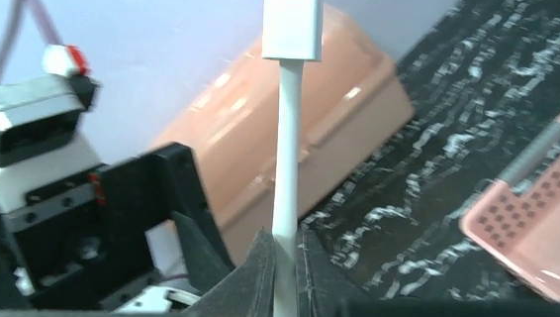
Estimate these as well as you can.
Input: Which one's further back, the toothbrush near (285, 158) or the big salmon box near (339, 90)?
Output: The big salmon box
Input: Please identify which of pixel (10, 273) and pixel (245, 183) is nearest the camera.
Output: Pixel (10, 273)
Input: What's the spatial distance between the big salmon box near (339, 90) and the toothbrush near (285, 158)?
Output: 496 mm
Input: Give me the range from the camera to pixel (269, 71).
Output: 618 mm
